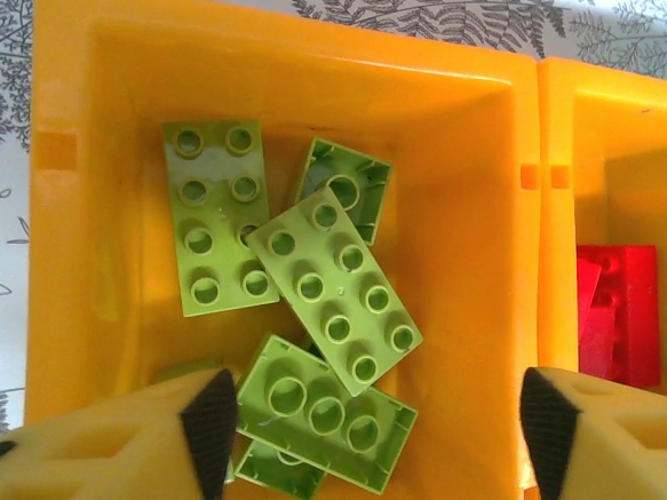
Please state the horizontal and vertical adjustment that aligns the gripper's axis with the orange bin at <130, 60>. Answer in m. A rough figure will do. The sideways and vertical offset from the gripper's axis to the orange bin at <130, 60> is 0.05 m to the left and 0.06 m up.
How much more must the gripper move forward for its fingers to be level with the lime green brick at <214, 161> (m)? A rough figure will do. Roughly 0.07 m ahead of the tips.
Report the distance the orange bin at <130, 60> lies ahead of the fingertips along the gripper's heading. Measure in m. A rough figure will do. Estimated 0.03 m.
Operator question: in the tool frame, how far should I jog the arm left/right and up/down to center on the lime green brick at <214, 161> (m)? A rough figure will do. It's 0.05 m to the left and 0.03 m up in the gripper's frame.
